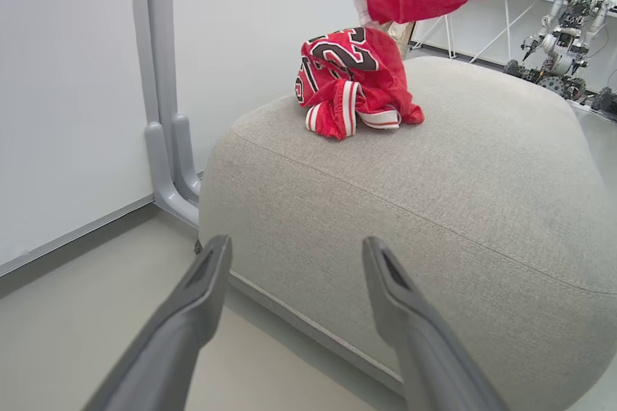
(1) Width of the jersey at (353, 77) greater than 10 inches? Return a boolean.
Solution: False
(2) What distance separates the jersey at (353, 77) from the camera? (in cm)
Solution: It's about 41.3 centimetres away.
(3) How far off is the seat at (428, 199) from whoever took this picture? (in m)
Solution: 0.363 metres, roughly.
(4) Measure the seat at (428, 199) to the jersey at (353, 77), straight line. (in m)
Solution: Best guess: 0.181 metres.
